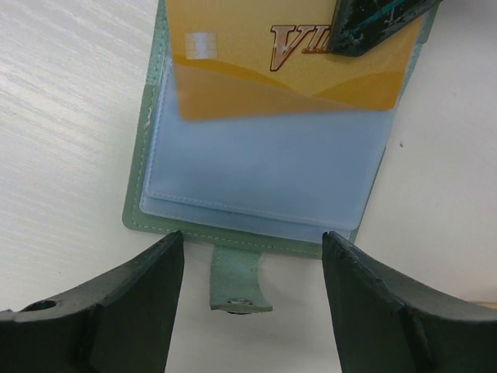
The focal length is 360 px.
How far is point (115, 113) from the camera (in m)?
0.133
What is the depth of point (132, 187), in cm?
14.2
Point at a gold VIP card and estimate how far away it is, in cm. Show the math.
Position in the image: (255, 65)
Endpoints: (173, 60), (408, 60)
Apparent size = 408 - 173 = 235 px
Actual size ≈ 8.6 cm
Distance from the camera = focal length × actual size / apparent size = 360 × 8.6 / 235 = 13.2 cm
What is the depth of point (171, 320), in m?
0.127
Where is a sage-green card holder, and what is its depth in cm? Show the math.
Position in the image: (253, 184)
Endpoints: (137, 130), (355, 234)
Apparent size = √((355 - 137)² + (234 - 130)²) = 242 px
Actual size ≈ 10.6 cm
Distance from the camera = focal length × actual size / apparent size = 360 × 10.6 / 242 = 15.8 cm
